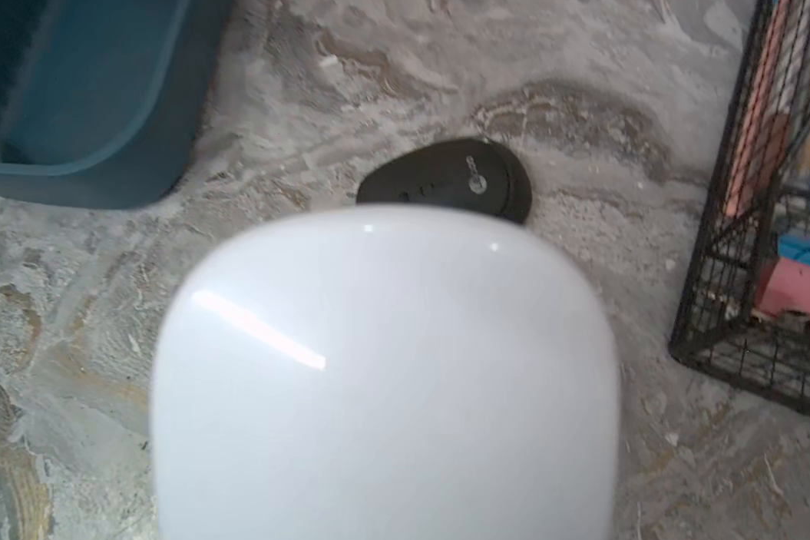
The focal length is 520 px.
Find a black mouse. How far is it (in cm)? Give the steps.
Pixel: (459, 173)
Edges: (380, 166), (530, 185)
Apparent size = √((530 - 380)² + (185 - 166)²) = 151 px
Real size ≈ 8.4 cm
Distance = focal length · real size / apparent size = 520 · 8.4 / 151 = 28.9 cm
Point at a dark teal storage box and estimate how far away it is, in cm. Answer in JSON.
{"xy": [54, 64], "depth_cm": 36.5}
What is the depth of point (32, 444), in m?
0.28
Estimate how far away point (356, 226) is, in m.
0.06
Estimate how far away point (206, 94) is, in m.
0.35
